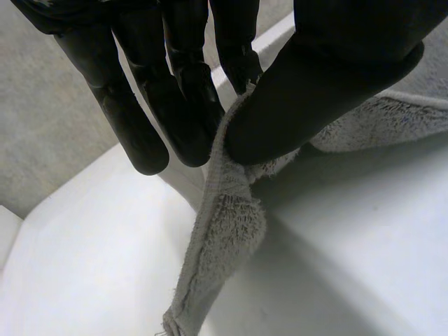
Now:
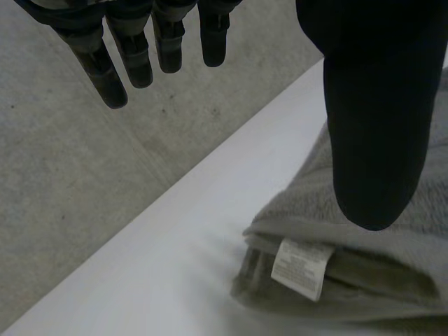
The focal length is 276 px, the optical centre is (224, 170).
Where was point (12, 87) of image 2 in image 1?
out of view
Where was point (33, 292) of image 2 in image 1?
[97, 148]
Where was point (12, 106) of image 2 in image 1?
out of view
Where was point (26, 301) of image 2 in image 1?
[91, 153]
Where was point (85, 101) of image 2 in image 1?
out of view
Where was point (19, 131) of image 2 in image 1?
out of view
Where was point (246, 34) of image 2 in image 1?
out of view
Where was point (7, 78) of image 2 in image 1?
out of view
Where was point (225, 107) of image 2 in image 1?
out of view
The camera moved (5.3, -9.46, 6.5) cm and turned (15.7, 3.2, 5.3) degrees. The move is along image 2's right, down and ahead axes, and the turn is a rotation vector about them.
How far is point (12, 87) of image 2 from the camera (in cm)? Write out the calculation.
Match in image 1: out of view, so can't triangulate
Depth by eye ≈ 50.3 cm
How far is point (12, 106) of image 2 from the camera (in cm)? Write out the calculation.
Match in image 1: out of view, so can't triangulate
Depth by eye ≈ 50.4 cm
